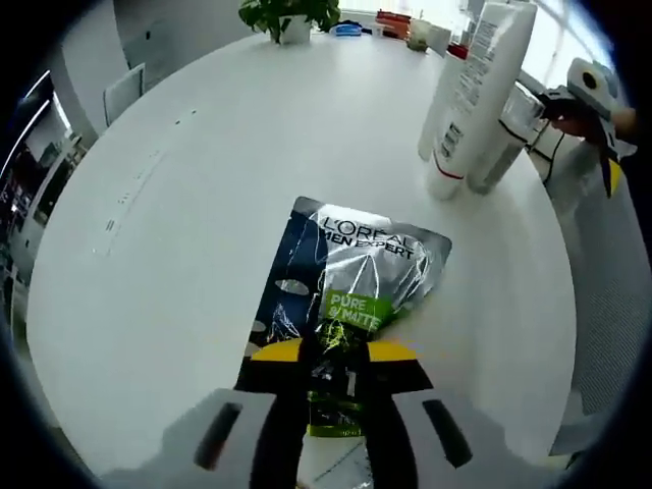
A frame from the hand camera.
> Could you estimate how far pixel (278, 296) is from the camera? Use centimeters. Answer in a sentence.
From the viewpoint of this photo, pixel (278, 296) is 12.0 centimeters away.
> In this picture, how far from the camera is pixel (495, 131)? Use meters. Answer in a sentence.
The depth of pixel (495, 131) is 0.101 meters.
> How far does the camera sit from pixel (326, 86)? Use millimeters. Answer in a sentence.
In camera coordinates, pixel (326, 86) has a depth of 286 millimeters.
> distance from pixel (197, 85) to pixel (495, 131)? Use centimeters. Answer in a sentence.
Pixel (197, 85) and pixel (495, 131) sit about 61.0 centimeters from each other.
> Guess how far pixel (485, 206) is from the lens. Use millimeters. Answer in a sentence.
From the lens, pixel (485, 206) is about 177 millimeters away.
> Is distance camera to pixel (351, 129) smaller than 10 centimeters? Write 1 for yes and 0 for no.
0
